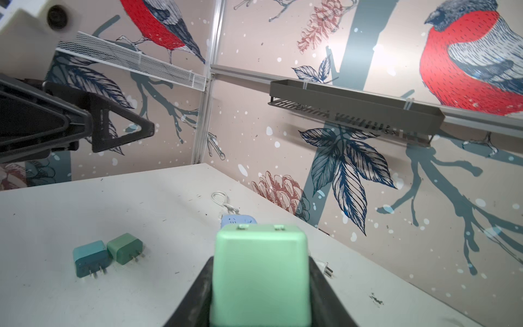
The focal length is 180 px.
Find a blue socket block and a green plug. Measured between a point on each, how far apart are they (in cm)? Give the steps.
Blue socket block: at (91, 258), depth ≈ 31.0 cm
Green plug: at (126, 247), depth ≈ 34.5 cm
Offset in the image plane ≈ 3.3 cm
Depth offset = 34.5 − 31.0 = 3.5 cm
Straight-line distance = √(offset in the image plane² + depth offset²) = √(3.3² + 3.5²) = 4.8 cm
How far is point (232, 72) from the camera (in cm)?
76.3
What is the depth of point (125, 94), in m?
0.621
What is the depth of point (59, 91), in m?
0.180
